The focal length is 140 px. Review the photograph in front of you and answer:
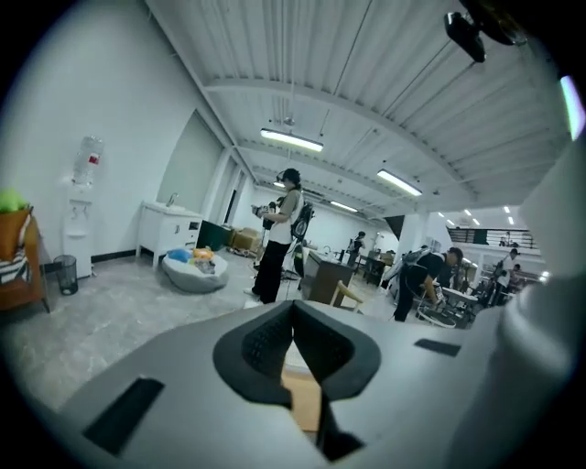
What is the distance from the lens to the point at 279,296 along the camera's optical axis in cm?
198.9

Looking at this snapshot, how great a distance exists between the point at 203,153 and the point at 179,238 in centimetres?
193.0

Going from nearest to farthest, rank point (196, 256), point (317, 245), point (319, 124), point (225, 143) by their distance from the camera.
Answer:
point (196, 256)
point (319, 124)
point (225, 143)
point (317, 245)

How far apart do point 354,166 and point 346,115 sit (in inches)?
60.09

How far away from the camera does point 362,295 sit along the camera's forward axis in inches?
117.86

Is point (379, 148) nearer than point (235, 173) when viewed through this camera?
Yes

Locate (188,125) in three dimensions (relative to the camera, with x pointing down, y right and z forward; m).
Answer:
(-1.884, -1.803, 1.690)

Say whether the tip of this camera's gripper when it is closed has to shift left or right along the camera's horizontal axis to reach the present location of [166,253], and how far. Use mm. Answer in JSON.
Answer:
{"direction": "left", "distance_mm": 1783}

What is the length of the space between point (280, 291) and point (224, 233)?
80.39 inches

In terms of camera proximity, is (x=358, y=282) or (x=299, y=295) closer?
(x=299, y=295)

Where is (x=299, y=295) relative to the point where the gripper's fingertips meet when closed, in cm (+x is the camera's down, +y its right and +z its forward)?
(96.5, 12.0, 208.6)

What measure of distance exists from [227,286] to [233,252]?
5.733ft

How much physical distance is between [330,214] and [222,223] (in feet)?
12.323

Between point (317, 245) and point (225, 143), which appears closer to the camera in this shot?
point (225, 143)

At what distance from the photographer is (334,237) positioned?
4923 millimetres

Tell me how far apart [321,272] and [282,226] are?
2.462ft

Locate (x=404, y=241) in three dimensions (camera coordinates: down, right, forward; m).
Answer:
(0.232, 3.693, 3.844)

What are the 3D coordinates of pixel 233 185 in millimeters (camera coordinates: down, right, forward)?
(-1556, -1850, 4090)

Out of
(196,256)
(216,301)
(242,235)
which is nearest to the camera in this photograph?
(216,301)

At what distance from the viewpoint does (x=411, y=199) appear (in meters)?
3.370

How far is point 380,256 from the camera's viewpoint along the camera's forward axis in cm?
457.5

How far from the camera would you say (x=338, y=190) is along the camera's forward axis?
4817 millimetres

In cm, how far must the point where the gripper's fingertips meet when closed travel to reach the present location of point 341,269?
170.7

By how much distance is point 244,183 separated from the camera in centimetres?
461.9

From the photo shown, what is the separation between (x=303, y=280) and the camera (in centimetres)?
221.3

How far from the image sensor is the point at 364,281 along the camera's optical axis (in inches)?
176.09

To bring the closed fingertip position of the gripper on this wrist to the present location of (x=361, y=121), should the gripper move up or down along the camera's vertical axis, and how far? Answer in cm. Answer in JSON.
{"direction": "up", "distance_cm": 179.1}
